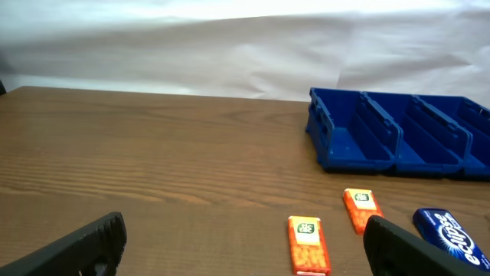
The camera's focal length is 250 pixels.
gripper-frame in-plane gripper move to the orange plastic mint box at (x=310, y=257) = 6.6 centimetres right and 15.0 centimetres down.
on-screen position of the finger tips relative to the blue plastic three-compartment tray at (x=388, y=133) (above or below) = Below.
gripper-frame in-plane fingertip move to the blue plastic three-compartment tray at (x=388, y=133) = 20.3 centimetres right and 8.2 centimetres down.
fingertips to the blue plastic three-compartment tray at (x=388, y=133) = 35.1 centimetres.
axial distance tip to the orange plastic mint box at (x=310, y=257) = 10.7 centimetres.
